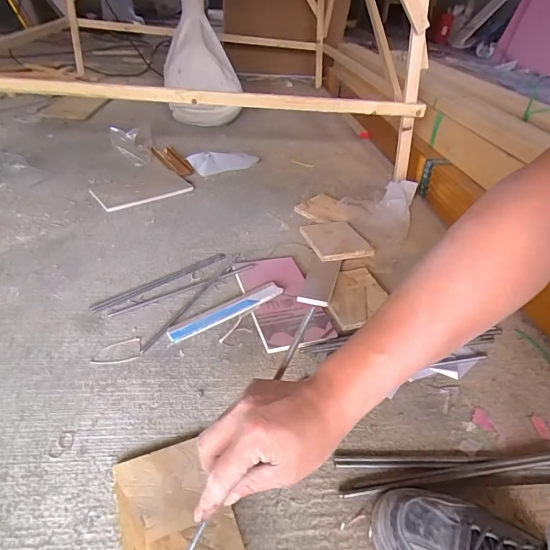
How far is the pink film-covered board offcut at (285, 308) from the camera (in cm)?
67.4
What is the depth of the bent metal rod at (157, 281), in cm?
71.2
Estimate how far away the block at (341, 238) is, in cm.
82.3
